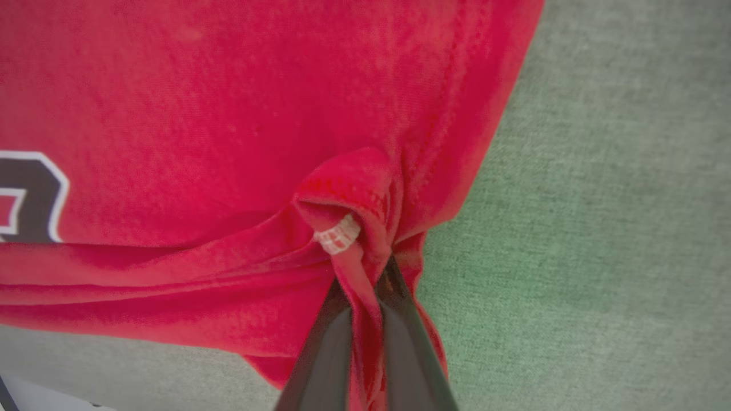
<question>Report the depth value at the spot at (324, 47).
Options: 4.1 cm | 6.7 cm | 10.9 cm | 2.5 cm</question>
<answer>6.7 cm</answer>
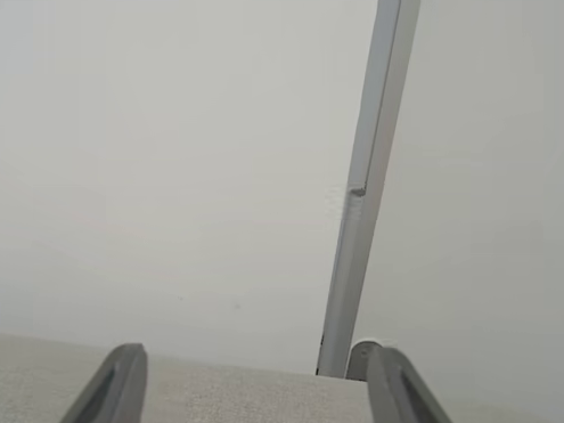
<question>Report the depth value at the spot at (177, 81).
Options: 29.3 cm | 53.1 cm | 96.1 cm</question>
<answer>53.1 cm</answer>
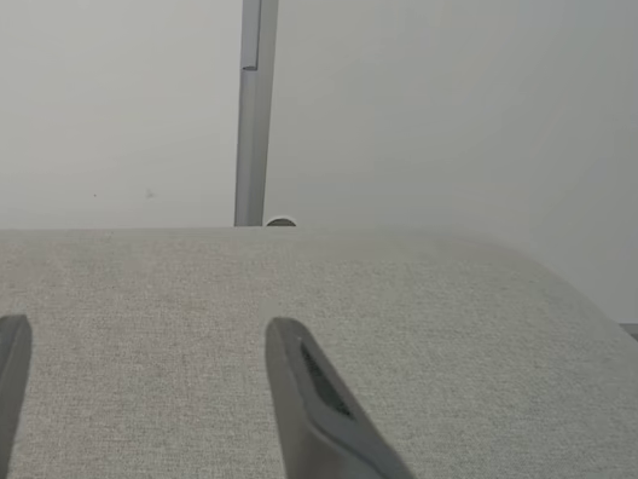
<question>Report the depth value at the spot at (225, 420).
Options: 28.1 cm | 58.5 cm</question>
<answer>28.1 cm</answer>
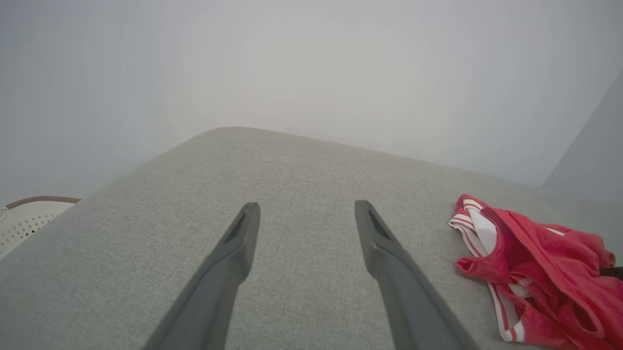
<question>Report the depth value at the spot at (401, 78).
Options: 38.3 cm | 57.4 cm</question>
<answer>57.4 cm</answer>
